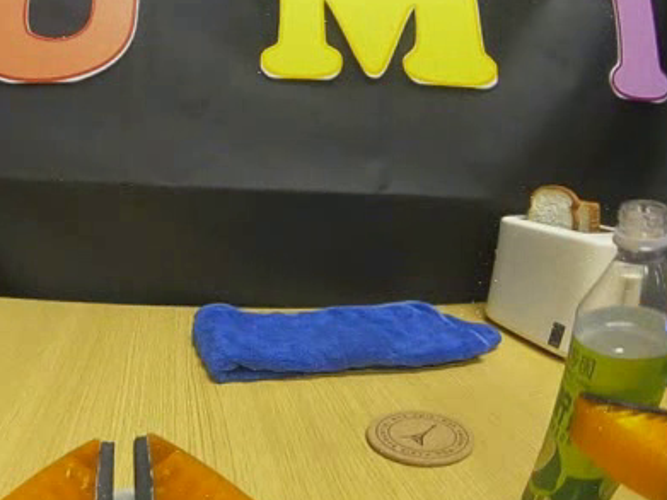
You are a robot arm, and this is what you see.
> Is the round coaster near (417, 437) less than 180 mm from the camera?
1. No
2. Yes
1. No
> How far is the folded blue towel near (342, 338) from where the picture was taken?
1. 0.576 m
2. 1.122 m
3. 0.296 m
1. 0.576 m
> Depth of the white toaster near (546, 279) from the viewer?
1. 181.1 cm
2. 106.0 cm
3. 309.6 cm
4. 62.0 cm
4. 62.0 cm
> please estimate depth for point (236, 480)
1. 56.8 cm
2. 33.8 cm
2. 33.8 cm
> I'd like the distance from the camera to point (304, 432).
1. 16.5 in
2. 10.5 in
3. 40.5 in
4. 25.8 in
1. 16.5 in
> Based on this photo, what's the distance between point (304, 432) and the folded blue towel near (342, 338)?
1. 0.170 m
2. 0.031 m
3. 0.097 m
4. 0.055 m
1. 0.170 m
